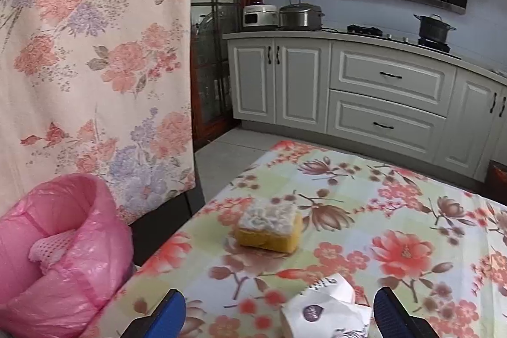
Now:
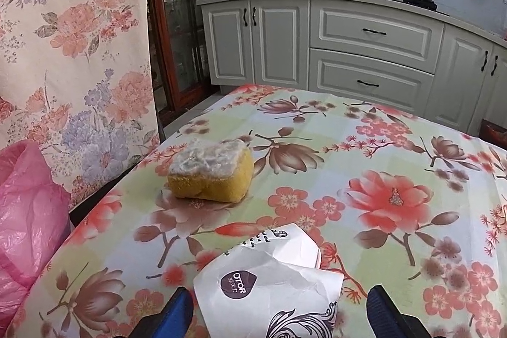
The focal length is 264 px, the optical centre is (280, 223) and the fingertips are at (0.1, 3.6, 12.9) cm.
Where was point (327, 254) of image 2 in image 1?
[358, 294]
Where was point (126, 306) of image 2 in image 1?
[209, 328]
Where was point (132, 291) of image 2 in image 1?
[212, 317]
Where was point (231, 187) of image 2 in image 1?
[288, 242]
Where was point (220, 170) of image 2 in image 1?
[282, 230]
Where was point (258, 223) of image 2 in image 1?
[308, 270]
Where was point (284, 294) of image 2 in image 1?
[338, 319]
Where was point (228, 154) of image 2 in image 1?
[286, 216]
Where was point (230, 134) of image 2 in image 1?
[278, 192]
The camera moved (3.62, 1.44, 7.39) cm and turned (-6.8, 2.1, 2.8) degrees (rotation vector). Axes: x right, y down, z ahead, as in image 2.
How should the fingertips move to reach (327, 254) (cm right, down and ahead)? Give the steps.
In image 1: (358, 294)
Lens distortion: too large to triangulate
Estimated depth: about 17.4 cm
Right of the camera = (x - centre x) * depth / focal length = (327 - 280) * 17.4 / 264 = 3.1 cm
Down from the camera = (y - centre y) * depth / focal length = (254 - 223) * 17.4 / 264 = 2.0 cm
From the fingertips = (right, down, depth) - fingertips = (3.1, 2.0, 17.4) - (0.1, 3.6, 12.9) = (3.0, -1.6, 4.5) cm
Would closing now pinch that exact spot? no
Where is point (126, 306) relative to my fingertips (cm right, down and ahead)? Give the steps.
In image 1: (209, 328)
Lens distortion: too large to triangulate
Estimated depth: about 15.1 cm
Right of the camera: about -10.4 cm
Down from the camera: about 5.6 cm
From the fingertips = (right, down, depth) - fingertips = (-10.4, 5.6, 15.1) - (0.1, 3.6, 12.9) = (-10.5, 2.0, 2.2) cm
Would closing now pinch that exact spot? no
